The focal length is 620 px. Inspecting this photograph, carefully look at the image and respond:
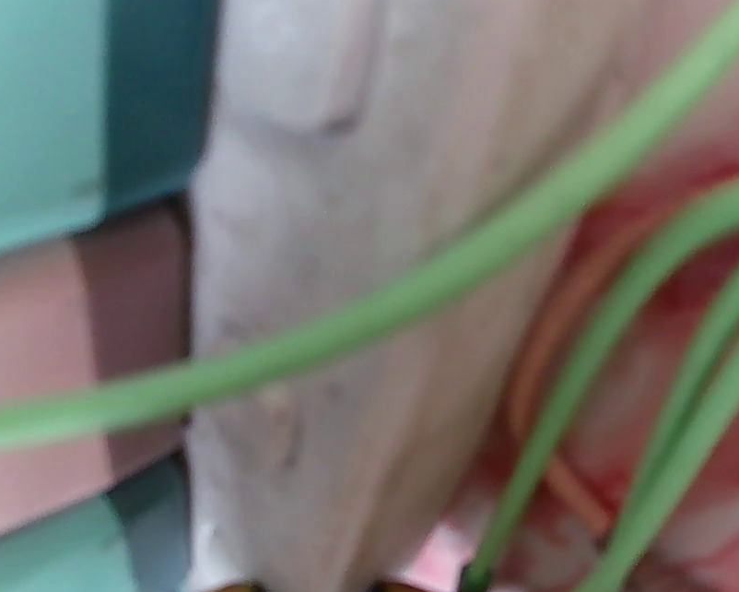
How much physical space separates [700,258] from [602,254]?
0.037ft

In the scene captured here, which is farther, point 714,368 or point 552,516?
point 552,516

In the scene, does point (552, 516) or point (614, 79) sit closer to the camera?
point (614, 79)

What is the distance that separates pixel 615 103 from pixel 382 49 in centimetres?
2.6

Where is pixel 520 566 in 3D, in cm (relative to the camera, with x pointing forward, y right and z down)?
(8.9, 2.5, 4.2)

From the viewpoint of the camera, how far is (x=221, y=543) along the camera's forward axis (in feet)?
0.288

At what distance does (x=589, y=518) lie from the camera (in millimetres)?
74

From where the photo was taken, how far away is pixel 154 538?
85 mm

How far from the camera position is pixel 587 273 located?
65 millimetres

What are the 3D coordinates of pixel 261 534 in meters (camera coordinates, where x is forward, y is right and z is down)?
(0.077, -0.014, 0.032)

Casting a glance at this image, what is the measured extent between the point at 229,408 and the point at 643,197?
0.172 feet

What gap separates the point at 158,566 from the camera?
9.0cm

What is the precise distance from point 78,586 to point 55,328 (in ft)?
0.149

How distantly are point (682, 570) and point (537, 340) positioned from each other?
0.039 m

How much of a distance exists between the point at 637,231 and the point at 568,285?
0.035 feet

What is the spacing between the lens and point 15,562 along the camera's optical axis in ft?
0.213

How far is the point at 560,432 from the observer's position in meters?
0.070

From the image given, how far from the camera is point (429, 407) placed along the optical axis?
0.060 m

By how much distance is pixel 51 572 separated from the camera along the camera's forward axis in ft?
0.224

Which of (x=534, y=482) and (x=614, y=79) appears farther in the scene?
(x=534, y=482)

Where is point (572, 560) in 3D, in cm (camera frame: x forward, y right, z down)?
(8.1, 3.1, 3.8)
